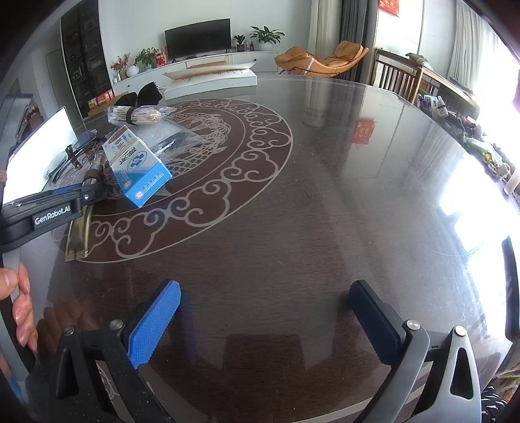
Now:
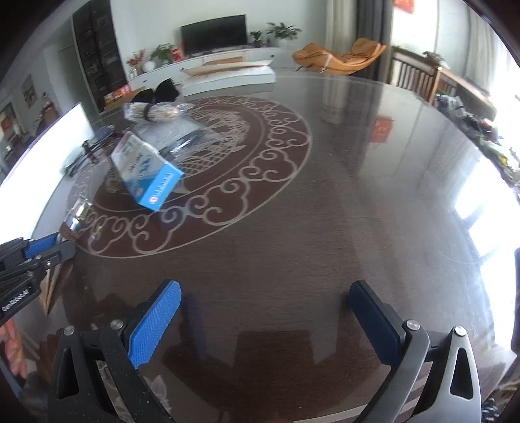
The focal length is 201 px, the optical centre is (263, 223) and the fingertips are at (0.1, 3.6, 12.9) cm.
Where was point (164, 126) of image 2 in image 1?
[146, 130]
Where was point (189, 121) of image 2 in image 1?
[172, 124]
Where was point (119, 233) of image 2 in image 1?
[102, 238]
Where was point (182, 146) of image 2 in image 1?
[164, 149]
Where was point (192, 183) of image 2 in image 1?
[174, 185]
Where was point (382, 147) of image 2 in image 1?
[364, 148]
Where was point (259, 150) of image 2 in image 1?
[241, 151]
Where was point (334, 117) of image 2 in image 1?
[316, 120]
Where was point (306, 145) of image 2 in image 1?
[288, 145]
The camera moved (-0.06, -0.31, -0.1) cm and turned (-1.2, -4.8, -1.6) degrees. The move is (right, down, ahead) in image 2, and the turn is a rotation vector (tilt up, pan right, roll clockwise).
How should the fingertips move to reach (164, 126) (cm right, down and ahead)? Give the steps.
Match in image 1: (146, 130)
Lens distortion: too large to triangulate
Estimated depth ≈ 23.3 cm
Right of the camera ≈ -13.9 cm
Down from the camera ≈ -13.6 cm
Offset = (right, down, depth) − fingertips = (-13.9, -13.6, 23.3) − (0.1, 3.6, 12.9) = (-14.0, -17.2, 10.4) cm
Between the fingers? no
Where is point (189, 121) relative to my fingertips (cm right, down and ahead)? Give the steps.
Match in image 1: (172, 124)
Lens distortion: too large to triangulate
Estimated depth ≈ 23.2 cm
Right of the camera ≈ -9.9 cm
Down from the camera ≈ -13.8 cm
Offset = (right, down, depth) − fingertips = (-9.9, -13.8, 23.2) − (0.1, 3.6, 12.9) = (-10.0, -17.4, 10.3) cm
Between the fingers? no
